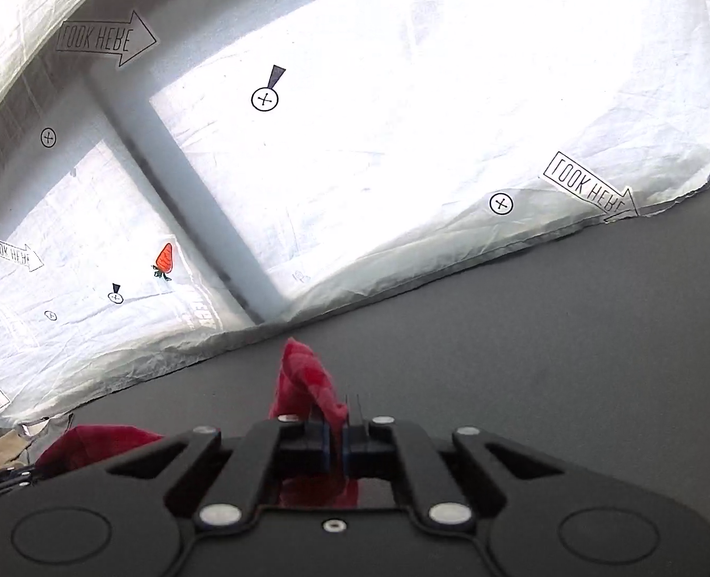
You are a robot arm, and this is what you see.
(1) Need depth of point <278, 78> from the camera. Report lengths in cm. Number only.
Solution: 35
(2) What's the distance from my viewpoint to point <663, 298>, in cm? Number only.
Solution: 31
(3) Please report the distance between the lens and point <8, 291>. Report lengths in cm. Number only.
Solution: 53
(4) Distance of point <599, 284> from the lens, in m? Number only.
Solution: 0.36
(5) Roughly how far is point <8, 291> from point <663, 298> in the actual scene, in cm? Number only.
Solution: 100
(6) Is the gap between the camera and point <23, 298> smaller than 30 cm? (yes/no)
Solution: No.
